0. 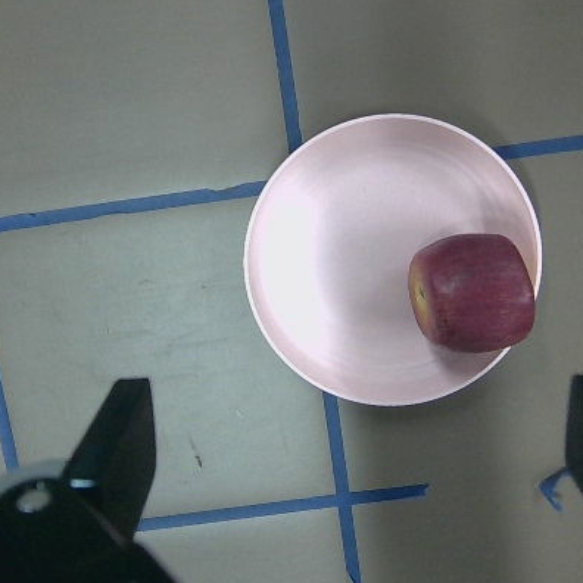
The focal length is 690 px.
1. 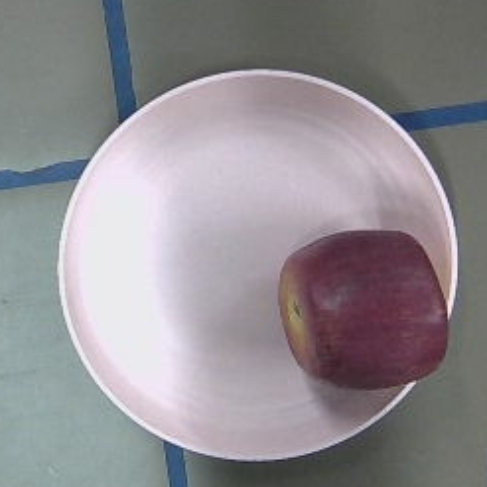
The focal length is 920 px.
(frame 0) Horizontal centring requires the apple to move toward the left.
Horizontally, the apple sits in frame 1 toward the right.
